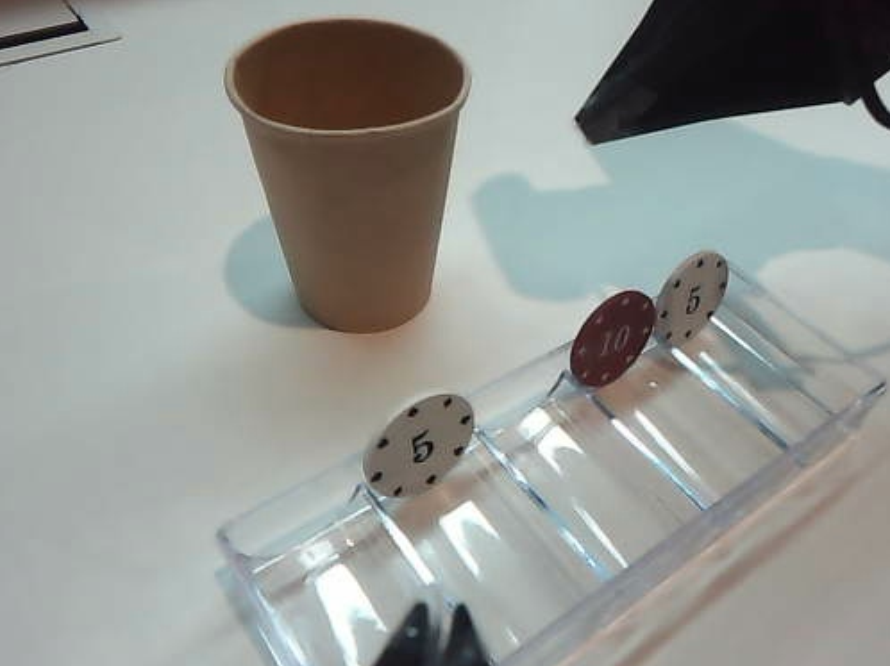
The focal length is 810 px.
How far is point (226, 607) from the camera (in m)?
0.223
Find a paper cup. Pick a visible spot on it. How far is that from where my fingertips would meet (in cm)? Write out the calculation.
Where the fingertips would meet: at (436, 637), depth: about 9.5 cm
Paper cup: at (352, 170), depth: about 24.6 cm
Ahead = object depth - fingertip depth = 24.6 - 9.5 = 15.1 cm
Right of the fingertips: about -4.0 cm
Down from the fingertips: about -8.1 cm
Straight-line distance = sqrt(ahead^2 + right^2 + down^2) = sqrt(15.1^2 + (-4.0)^2 + (-8.1)^2) = 17.6 cm
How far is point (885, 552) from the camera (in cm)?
25.5
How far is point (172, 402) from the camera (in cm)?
27.1
